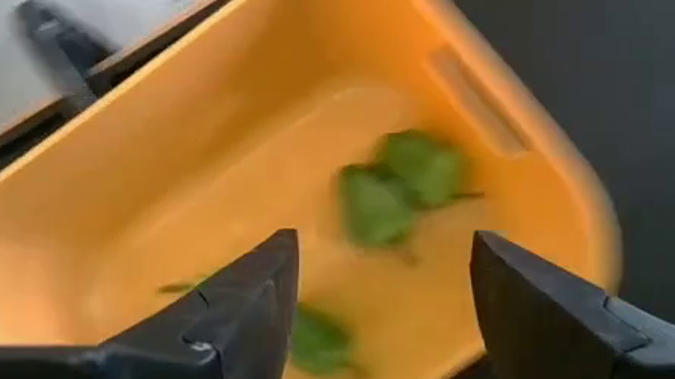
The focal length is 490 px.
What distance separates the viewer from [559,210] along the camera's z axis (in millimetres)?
157

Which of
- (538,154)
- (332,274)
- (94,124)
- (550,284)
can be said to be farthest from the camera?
(332,274)

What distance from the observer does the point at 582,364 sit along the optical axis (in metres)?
0.065

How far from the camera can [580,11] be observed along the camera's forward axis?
0.226 m

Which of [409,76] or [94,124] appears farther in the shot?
[409,76]

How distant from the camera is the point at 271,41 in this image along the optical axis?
7.49 inches

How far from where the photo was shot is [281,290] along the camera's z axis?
8.7 centimetres

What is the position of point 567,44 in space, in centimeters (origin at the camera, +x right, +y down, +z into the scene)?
(10.8, -6.8, 22.5)

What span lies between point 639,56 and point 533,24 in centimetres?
4.9

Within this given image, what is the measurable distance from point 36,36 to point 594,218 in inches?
9.82

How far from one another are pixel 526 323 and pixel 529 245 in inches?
4.71

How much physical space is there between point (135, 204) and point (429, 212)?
0.135m

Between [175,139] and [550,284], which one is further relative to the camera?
[175,139]

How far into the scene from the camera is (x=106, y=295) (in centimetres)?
23.9

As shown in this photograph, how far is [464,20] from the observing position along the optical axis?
0.769 feet

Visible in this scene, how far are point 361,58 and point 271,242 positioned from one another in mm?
139

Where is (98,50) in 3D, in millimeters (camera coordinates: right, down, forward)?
(-130, -76, 263)

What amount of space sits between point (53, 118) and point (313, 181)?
14.1cm

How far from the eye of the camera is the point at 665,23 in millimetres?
219

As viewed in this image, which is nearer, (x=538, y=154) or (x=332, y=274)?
(x=538, y=154)

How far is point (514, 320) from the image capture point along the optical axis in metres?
0.084

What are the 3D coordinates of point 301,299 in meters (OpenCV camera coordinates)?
(-0.016, 0.050, 0.225)

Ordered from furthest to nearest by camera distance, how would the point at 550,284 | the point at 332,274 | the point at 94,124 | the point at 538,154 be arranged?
the point at 332,274, the point at 94,124, the point at 538,154, the point at 550,284
